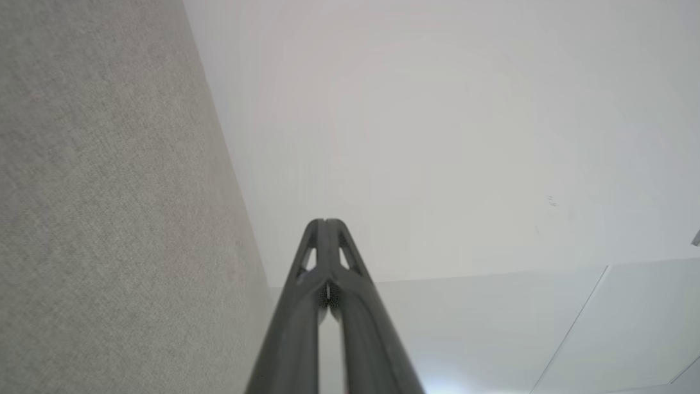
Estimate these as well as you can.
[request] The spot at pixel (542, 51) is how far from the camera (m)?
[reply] 0.473 m
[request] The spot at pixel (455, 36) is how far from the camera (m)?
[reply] 0.463 m
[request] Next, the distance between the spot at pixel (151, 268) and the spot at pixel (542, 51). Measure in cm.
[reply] 57.0 cm
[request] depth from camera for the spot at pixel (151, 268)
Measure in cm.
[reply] 21.6 cm
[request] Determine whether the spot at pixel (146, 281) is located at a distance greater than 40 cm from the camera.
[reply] no
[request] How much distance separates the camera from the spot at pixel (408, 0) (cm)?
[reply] 44.5 cm
